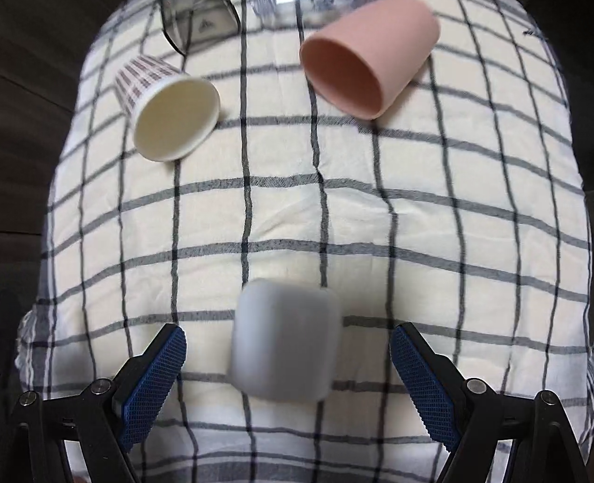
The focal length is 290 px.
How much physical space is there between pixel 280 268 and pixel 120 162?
0.604ft

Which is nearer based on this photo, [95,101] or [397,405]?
[397,405]

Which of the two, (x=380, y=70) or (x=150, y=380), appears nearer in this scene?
(x=150, y=380)

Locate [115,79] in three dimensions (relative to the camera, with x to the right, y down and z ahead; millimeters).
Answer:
(-153, -141, 183)

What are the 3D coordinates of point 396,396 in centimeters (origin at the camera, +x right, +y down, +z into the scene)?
(7.9, 12.1, 19.5)

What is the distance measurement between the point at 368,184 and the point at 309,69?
9.9 centimetres

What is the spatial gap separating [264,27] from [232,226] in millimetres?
197

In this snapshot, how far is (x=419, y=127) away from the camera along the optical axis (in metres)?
0.204

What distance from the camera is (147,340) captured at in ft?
0.714

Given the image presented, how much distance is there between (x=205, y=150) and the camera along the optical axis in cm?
22.2

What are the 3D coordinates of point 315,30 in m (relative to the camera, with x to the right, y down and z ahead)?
(0.019, -0.198, 0.218)

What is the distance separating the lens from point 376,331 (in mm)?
199

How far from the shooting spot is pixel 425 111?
20.4 centimetres

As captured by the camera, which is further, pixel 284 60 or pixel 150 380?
pixel 284 60

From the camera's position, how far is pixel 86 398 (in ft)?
0.194

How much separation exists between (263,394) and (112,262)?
176 millimetres

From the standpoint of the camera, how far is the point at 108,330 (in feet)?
0.732

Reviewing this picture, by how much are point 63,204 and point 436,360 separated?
0.349 metres

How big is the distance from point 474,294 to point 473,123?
0.142 metres

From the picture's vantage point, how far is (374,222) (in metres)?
0.204

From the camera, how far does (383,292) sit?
0.200m

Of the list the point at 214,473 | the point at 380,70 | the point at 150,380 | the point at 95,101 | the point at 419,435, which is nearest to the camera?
the point at 150,380

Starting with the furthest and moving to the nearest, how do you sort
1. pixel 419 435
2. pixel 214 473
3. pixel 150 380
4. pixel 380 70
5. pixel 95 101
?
pixel 95 101, pixel 214 473, pixel 419 435, pixel 380 70, pixel 150 380
